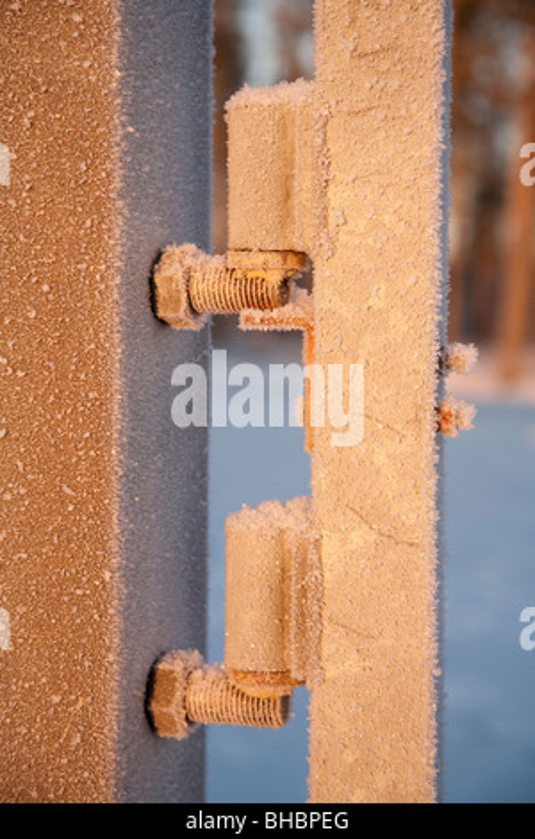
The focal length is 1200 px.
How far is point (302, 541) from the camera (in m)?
0.399
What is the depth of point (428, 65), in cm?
38.5
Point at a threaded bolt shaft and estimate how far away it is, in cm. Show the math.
Position in the image: (205, 698)
Endpoints: (152, 688), (288, 714)
Size in the image = sqrt((288 - 152)^2 + (714 - 688)^2) = 138 px
Real size: about 5.0 cm
Distance from the camera = focal length * real size / size in the image = 1200 * 5.0 / 138 = 43.5 cm
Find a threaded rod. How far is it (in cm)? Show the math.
Position in the image: (236, 290)
Endpoints: (189, 291), (288, 290)
Size in the image = sqrt((288 - 189)^2 + (291 - 290)^2) = 99 px
Real size: about 3.4 cm
Distance from the camera = focal length * real size / size in the image = 1200 * 3.4 / 99 = 41.2 cm
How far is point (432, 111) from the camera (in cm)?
38.5
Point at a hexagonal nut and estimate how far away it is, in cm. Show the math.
Position in the image: (173, 693)
Endpoints: (166, 736), (181, 650)
Size in the image = sqrt((181 - 166)^2 + (736 - 650)^2) = 87 px
Real size: about 3.2 cm
Distance from the camera = focal length * real size / size in the image = 1200 * 3.2 / 87 = 44.1 cm
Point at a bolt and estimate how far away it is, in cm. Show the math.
Position in the image: (220, 282)
Endpoints: (156, 291), (302, 272)
Size in the image = sqrt((302 - 156)^2 + (291 - 272)^2) = 147 px
Real size: about 5.1 cm
Distance from the camera = focal length * real size / size in the image = 1200 * 5.1 / 147 = 41.6 cm
